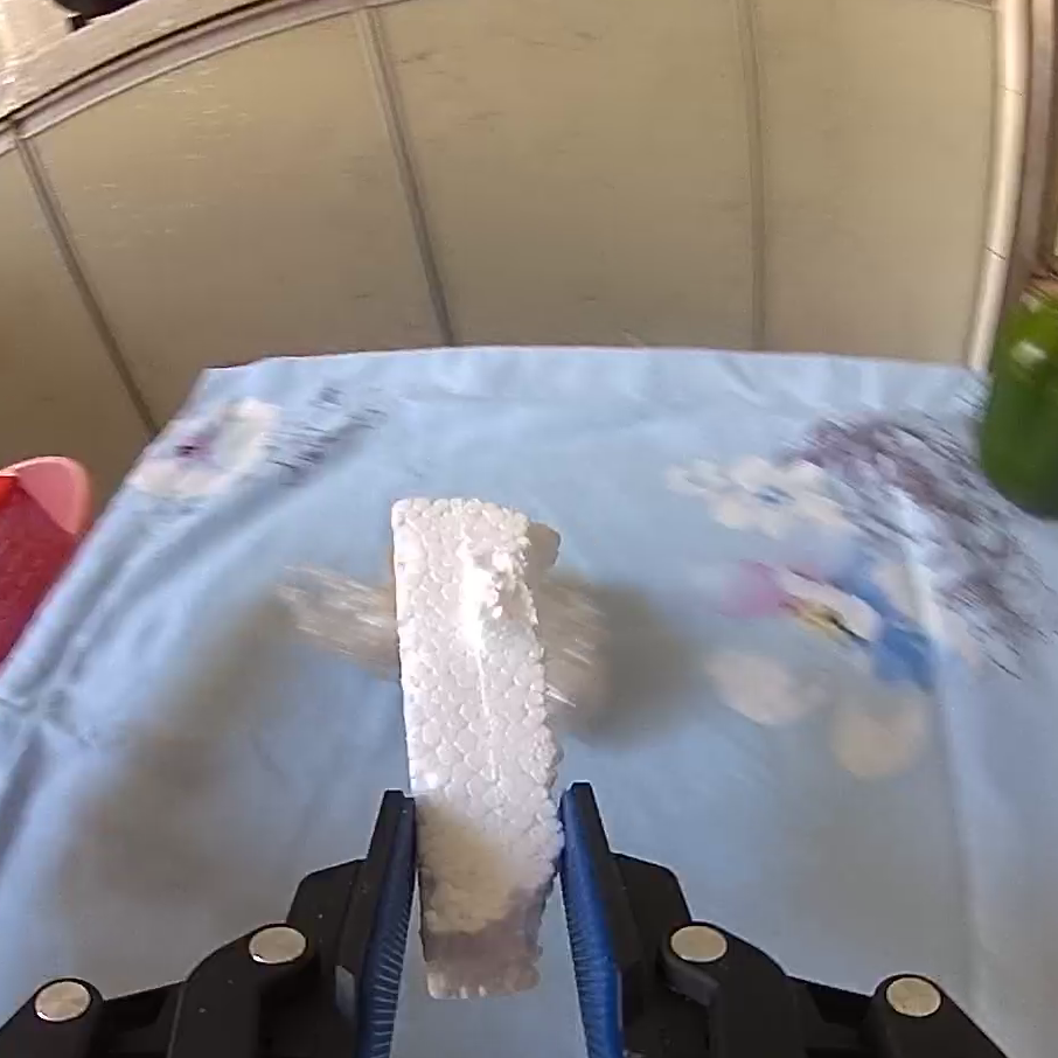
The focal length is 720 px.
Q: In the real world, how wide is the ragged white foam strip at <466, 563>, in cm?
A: I'd put it at 2.6 cm.
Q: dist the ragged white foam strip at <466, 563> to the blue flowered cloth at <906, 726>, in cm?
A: About 15.3 cm apart.
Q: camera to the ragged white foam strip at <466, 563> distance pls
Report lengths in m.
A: The depth is 0.144 m.
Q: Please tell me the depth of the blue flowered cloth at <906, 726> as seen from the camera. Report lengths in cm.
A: It's about 19.7 cm away.
